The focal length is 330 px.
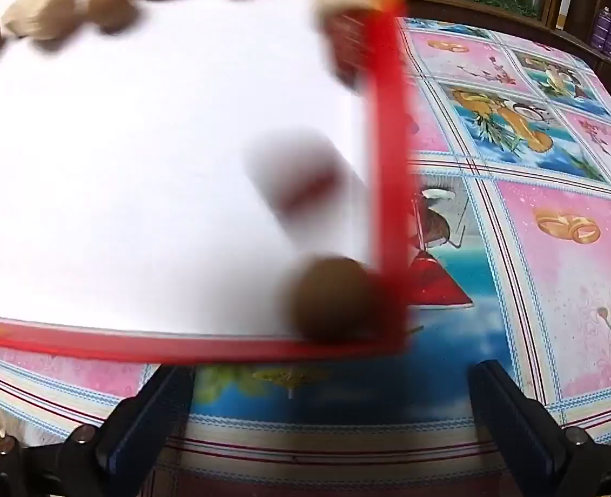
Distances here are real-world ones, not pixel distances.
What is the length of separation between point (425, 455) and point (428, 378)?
27mm

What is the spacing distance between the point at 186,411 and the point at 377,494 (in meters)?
0.068

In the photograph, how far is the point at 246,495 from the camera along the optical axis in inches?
3.18

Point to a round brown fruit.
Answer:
(333, 298)

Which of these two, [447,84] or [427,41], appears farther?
[427,41]

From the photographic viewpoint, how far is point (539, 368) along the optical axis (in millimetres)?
98

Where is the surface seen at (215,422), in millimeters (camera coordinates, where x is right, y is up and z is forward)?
(-31, -57, 97)

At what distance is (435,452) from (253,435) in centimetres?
5.9

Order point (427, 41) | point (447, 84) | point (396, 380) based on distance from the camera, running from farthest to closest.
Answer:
point (427, 41)
point (447, 84)
point (396, 380)

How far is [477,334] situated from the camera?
110 millimetres

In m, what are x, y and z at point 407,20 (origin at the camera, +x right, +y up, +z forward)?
(0.129, 0.310, 0.356)

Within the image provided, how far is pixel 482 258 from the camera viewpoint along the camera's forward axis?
13.2cm

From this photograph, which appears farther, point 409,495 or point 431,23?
point 431,23

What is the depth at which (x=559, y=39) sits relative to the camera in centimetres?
77.4

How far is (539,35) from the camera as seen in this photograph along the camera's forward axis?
0.810 meters

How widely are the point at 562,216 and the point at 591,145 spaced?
0.142 meters

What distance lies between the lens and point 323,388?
0.103 metres

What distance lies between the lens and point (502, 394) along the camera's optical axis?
0.252ft
